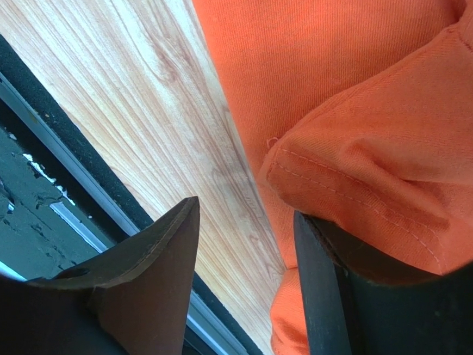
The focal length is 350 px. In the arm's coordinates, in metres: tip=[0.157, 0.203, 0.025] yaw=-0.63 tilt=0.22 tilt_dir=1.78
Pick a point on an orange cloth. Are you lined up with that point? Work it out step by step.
Orange cloth: at (409, 78)
Spot straight below the gripper: (250, 180)
Gap right in the image ≈ 0.050 m
Gap up in the image ≈ 0.062 m
Image right, in the arm's axes = (cos(yaw), sin(yaw)) = (cos(-0.63), sin(-0.63)) = (0.808, -0.589)
Image up, in the arm's axes = (-sin(yaw), cos(yaw)) = (0.589, 0.808)
Move = gap right × image right + gap up × image up = 0.050 × (0.808, -0.589) + 0.062 × (0.589, 0.808) = (0.077, 0.021) m
Target = tip + move = (0.157, 0.203) + (0.077, 0.021) = (0.234, 0.224) m
Distance to move = √(0.077² + 0.021²) = 0.080 m
Lined up (within 0.02 m)? 0.080 ≥ 0.02, so no
